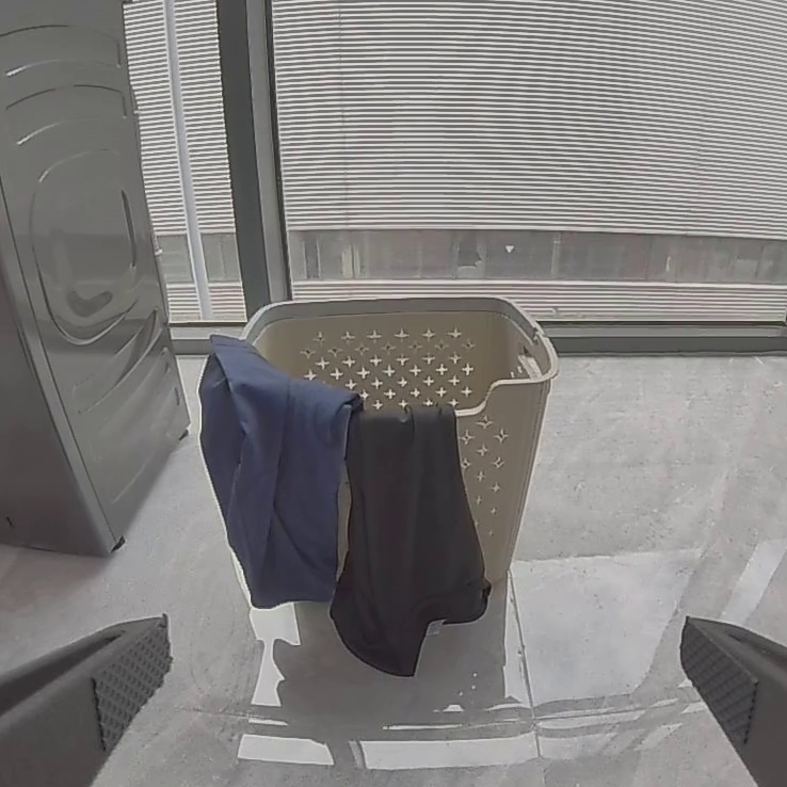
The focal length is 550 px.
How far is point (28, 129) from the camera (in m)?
0.565
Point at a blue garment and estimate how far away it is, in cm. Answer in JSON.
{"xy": [271, 429], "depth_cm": 54.1}
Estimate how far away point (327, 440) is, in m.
0.547
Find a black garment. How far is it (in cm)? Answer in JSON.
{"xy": [413, 571], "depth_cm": 62.6}
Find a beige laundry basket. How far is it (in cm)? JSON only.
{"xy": [477, 355], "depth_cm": 83.8}
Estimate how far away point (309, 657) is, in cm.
65.2
